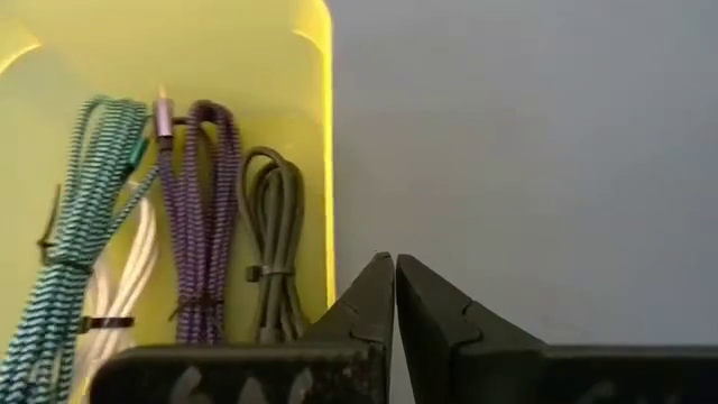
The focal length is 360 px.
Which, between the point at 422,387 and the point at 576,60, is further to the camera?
the point at 576,60

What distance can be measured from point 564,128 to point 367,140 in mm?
101

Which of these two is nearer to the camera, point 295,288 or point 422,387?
point 422,387

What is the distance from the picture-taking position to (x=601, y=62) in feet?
0.64

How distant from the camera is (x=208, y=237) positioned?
156 mm

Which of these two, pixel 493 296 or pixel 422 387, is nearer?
pixel 422 387

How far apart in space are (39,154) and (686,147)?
0.994 feet

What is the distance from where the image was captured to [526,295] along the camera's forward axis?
6.45 inches

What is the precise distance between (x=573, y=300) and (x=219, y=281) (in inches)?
6.19

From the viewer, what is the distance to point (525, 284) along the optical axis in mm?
165

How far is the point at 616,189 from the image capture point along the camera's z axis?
0.579 ft

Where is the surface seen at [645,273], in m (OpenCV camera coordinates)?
(0.131, 0.032, 0.167)

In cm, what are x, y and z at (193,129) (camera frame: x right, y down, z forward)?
(-7.6, -3.4, 16.3)

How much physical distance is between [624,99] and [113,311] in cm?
25.7

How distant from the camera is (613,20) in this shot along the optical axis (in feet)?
0.66

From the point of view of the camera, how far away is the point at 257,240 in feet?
0.51

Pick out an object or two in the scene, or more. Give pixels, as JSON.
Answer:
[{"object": "teal cable", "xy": [79, 225]}, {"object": "white cable", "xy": [129, 264]}, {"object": "purple cable", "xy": [202, 213]}, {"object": "dark cable", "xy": [275, 241]}]

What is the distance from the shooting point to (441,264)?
0.17 metres
